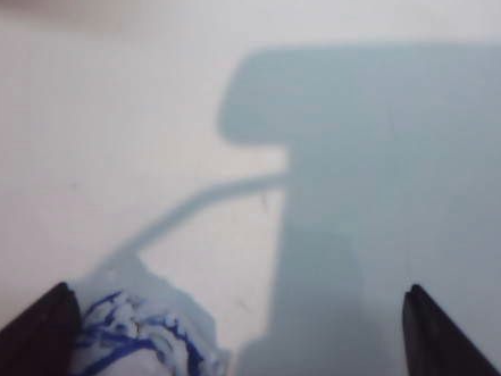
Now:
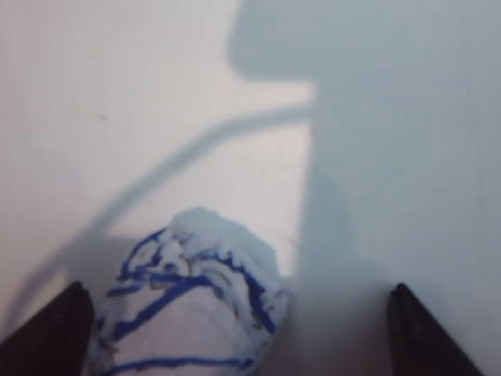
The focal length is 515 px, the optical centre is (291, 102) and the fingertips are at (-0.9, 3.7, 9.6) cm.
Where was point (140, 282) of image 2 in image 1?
[92, 339]
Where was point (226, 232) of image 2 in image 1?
[175, 301]
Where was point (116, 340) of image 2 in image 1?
out of view
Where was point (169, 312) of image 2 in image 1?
[114, 370]
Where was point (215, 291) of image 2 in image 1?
[158, 355]
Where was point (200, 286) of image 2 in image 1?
[145, 349]
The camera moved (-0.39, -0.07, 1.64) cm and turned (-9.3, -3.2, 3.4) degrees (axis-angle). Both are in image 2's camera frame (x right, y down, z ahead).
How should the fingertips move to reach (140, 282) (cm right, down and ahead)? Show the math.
Match in image 1: (92, 339)
Lens distortion: small
With the camera's turn undone = (92, 339) rotated by (9.3, 3.2, -3.4) degrees = (146, 250)
Disparity in y = 250 - 282 = -32 px
Pixels from centre = 250 - 102 = 148 px
Depth = (focal length × move down - pixels from centre × move ahead) / disparity = (515 × (-0.07) - 148 × 1.64) / (-32) = (-36.05 - 242.72) / (-32) = -278.77 / (-32) = 8.7 cm
Right of the camera = (x - centre x) × depth / focal length = (140 - 291) × 8.7 / 515 = -2.6 cm
Down from the camera = (y - centre y) × depth / focal length = (282 - 102) × 8.7 / 515 = 3.0 cm
Offset = (right, down, depth) - fingertips = (-2.6, 3.0, 8.7) - (-0.9, 3.7, 9.6) = (-1.7, -0.7, -0.9) cm
Between the fingers? maybe
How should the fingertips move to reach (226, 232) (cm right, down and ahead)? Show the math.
Match in image 1: (175, 301)
Lens distortion: small
With the camera's turn undone = (175, 301) rotated by (9.3, 3.2, -3.4) degrees = (219, 214)
Disparity in y = 214 - 232 = -18 px
Pixels from centre = 214 - 102 = 112 px
Depth = (focal length × move down - pixels from centre × move ahead) / disparity = (515 × (-0.07) - 112 × 1.64) / (-18) = (-36.05 - 183.68) / (-18) = -219.73 / (-18) = 12.2 cm
Right of the camera = (x - centre x) × depth / focal length = (226 - 291) × 12.2 / 515 = -1.5 cm
Down from the camera = (y - centre y) × depth / focal length = (232 - 102) × 12.2 / 515 = 3.1 cm
Offset = (right, down, depth) - fingertips = (-1.5, 3.1, 12.2) - (-0.9, 3.7, 9.6) = (-0.6, -0.6, 2.6) cm
Between the fingers? no
